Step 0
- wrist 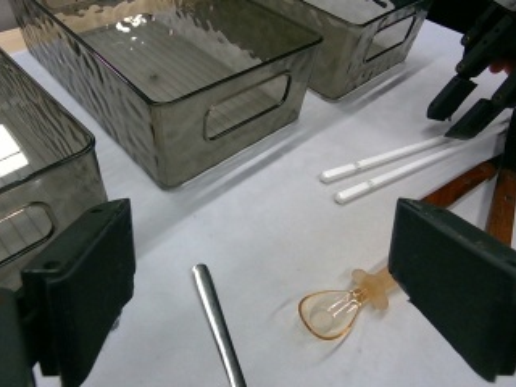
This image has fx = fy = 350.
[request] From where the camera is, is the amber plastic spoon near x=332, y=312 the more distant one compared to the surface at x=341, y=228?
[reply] nope
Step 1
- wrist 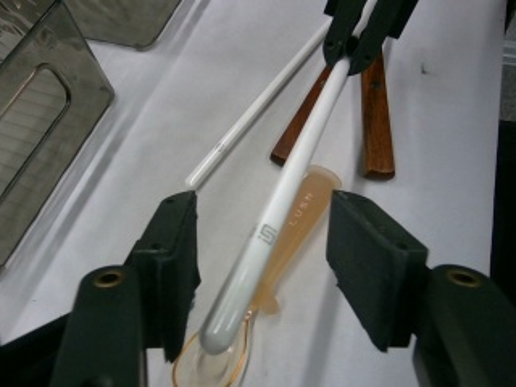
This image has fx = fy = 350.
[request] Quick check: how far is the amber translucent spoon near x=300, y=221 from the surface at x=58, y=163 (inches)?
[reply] approx. 5.9 inches
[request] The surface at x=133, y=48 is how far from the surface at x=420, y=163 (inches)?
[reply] approx. 8.6 inches
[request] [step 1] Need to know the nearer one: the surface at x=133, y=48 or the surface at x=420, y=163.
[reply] the surface at x=420, y=163
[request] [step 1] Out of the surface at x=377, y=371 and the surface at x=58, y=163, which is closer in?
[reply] the surface at x=377, y=371
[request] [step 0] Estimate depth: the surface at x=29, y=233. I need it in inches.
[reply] approx. 8.3 inches
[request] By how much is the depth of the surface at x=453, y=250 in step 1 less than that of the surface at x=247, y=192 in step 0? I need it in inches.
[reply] 3.0 inches
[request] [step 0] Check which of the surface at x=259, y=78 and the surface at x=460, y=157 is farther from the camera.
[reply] the surface at x=460, y=157
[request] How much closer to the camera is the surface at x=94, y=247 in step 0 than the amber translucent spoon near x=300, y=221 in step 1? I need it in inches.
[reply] 4.3 inches
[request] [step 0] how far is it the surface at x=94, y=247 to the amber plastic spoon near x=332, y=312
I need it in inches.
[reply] approx. 6.6 inches
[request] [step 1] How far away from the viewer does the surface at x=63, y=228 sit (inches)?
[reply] approx. 7.9 inches
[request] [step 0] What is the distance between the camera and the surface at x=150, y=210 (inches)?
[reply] approx. 9.4 inches
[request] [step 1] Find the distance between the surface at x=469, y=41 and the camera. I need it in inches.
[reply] approx. 9.7 inches
